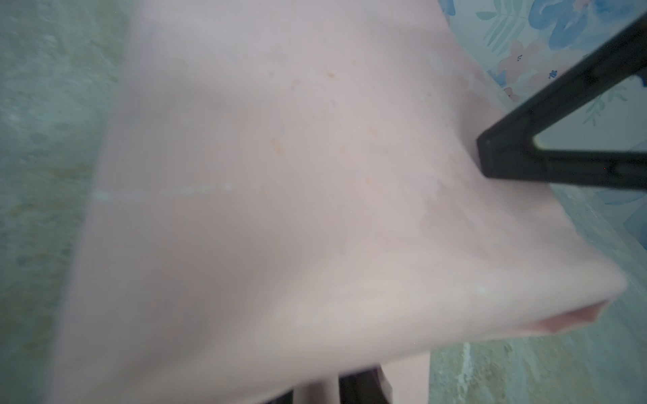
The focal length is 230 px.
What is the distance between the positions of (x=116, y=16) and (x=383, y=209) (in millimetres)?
208

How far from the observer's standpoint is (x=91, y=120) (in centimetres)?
11.0

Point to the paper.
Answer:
[280, 175]

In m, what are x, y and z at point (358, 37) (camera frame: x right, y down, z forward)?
(0.014, -0.057, 0.082)

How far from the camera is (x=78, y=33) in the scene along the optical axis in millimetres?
129

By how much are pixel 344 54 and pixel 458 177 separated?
0.052m

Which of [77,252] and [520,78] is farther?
[520,78]

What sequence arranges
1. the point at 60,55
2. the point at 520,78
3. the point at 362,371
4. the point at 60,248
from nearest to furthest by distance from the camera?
1. the point at 362,371
2. the point at 60,248
3. the point at 60,55
4. the point at 520,78

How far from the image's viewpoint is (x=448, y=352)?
0.131 metres

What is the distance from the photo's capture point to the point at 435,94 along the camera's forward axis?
0.088 m

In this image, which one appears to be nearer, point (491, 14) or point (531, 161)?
point (531, 161)

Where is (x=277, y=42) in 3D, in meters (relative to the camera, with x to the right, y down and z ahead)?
(-0.011, -0.043, 0.064)

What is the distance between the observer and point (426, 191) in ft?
0.198

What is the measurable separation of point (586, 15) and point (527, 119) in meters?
0.572

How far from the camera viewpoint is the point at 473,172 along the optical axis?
0.077 meters

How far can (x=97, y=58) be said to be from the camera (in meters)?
0.127

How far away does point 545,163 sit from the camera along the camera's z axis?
7.1 cm

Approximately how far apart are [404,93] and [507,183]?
4.7 cm
